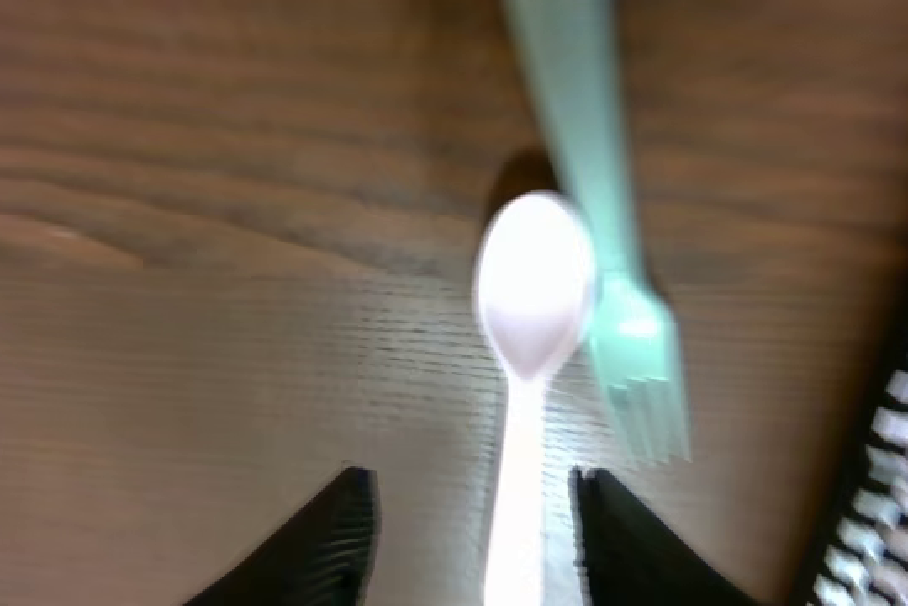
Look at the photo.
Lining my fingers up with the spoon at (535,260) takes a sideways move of 1.9 centimetres right.
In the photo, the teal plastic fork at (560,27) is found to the right of the gripper.
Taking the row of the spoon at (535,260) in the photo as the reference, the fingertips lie below it.
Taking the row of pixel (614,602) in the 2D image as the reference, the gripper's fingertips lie above it.
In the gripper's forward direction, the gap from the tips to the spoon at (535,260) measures 6.9 centimetres.
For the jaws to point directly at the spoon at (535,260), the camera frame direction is up.
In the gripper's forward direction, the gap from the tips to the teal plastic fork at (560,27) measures 8.2 centimetres.
